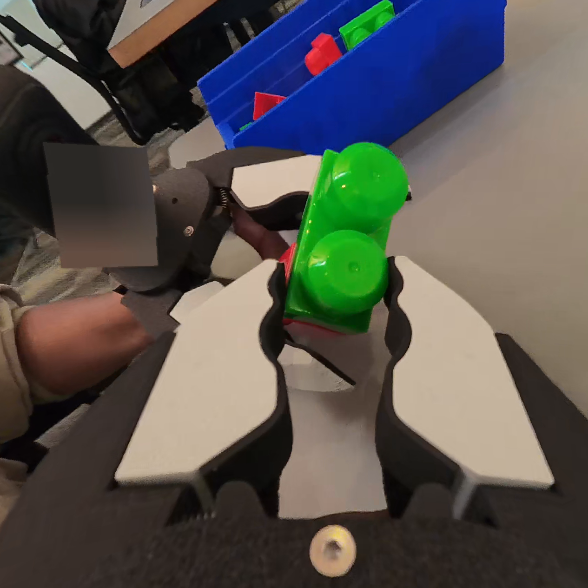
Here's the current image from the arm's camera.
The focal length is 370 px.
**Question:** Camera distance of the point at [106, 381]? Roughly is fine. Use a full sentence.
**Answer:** The estimated depth of the point at [106, 381] from the camera is 0.47m.

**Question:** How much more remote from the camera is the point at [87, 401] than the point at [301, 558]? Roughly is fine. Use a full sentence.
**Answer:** From the camera, the point at [87, 401] is more distant than the point at [301, 558] by 0.46m.

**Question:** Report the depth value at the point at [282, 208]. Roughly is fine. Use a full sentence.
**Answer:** The point at [282, 208] is at a depth of 0.19m.

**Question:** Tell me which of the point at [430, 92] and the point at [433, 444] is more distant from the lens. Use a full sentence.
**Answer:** When the point at [430, 92] and the point at [433, 444] are compared by camera distance, the farther is the point at [430, 92].

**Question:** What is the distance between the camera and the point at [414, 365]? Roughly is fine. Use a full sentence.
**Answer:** Relative to the camera, the point at [414, 365] sits at a depth of 0.08m.

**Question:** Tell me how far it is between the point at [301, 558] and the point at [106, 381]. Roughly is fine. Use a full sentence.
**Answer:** From the point at [301, 558] to the point at [106, 381] it is 0.48m.

